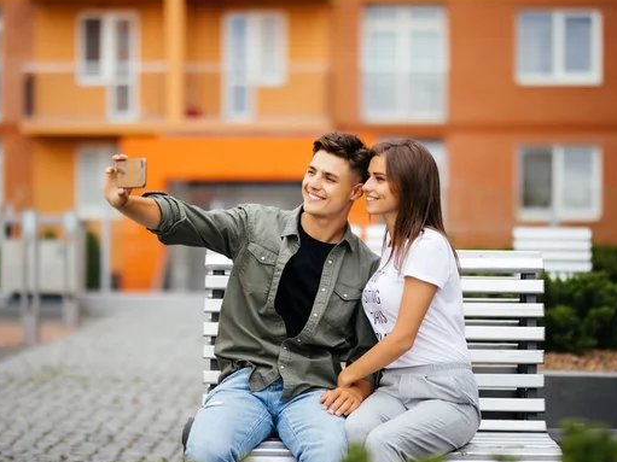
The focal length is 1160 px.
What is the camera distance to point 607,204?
1928cm

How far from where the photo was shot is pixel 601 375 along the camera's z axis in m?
6.31

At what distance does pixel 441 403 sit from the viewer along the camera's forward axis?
157 inches

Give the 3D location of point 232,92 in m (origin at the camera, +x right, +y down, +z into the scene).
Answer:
(-1.78, -3.25, 27.04)

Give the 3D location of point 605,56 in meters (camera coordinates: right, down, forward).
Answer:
(6.85, -4.04, 26.75)

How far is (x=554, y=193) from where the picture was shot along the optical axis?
18946 mm

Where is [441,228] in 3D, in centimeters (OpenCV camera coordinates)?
(49, -1, 424)

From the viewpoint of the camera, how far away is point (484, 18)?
26.7m

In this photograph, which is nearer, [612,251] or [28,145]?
[612,251]

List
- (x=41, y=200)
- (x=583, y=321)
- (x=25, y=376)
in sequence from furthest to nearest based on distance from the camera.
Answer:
(x=41, y=200)
(x=25, y=376)
(x=583, y=321)

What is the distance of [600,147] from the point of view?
26596 mm

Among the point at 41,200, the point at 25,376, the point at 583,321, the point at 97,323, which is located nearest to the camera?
the point at 583,321

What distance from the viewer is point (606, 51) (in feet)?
87.8

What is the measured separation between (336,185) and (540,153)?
23101mm

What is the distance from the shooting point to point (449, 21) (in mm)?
26729

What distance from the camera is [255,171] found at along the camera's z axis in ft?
86.0

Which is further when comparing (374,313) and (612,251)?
(612,251)

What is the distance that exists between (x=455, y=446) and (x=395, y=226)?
0.81 metres

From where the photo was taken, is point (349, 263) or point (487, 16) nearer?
point (349, 263)

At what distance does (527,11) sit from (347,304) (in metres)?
23.6

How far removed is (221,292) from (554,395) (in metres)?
2.35

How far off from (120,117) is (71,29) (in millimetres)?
2482

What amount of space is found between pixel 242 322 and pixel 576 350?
349 cm
